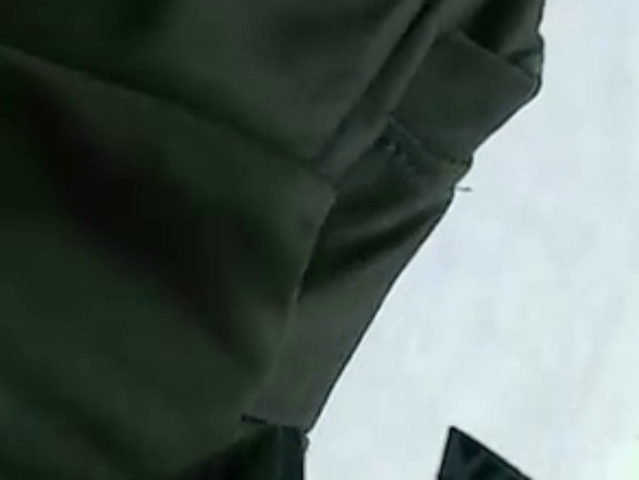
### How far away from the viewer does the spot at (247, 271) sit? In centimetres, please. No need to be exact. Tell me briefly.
I'd say 17 cm.

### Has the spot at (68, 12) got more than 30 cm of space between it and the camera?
No.

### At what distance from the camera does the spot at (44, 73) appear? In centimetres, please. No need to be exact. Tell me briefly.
The spot at (44, 73) sits about 17 cm away.

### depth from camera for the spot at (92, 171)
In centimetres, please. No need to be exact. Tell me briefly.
17 cm, roughly.

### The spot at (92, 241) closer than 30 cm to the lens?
Yes.

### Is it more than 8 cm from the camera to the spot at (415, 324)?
Yes.

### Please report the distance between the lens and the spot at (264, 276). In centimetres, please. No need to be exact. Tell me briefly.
Its depth is about 17 cm.

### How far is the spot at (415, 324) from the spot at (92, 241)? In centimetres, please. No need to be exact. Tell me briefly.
It's about 6 cm.

